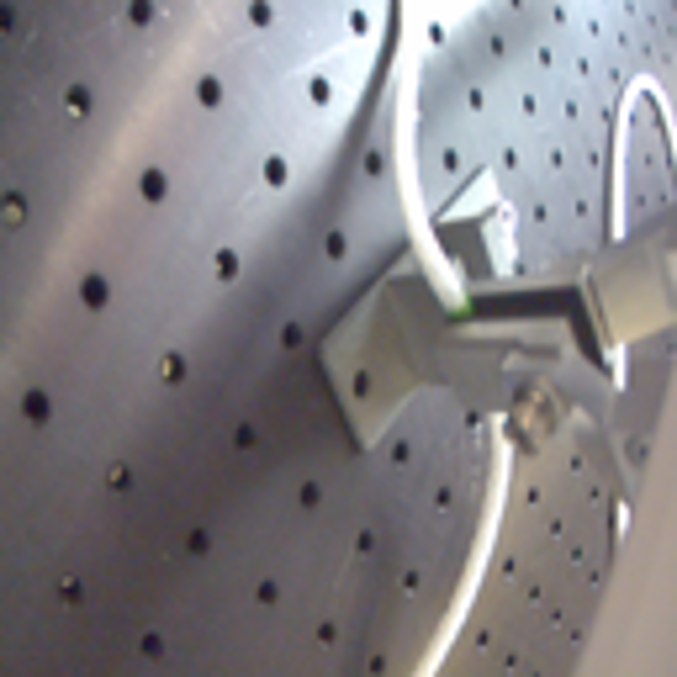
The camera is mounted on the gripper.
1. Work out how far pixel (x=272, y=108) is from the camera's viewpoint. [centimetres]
Approximately 14.8 centimetres.
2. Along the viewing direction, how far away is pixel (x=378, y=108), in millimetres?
About 169 millimetres from the camera.
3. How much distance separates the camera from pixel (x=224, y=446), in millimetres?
Its depth is about 144 millimetres.
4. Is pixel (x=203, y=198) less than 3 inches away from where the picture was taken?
no
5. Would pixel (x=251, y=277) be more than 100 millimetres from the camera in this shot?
yes
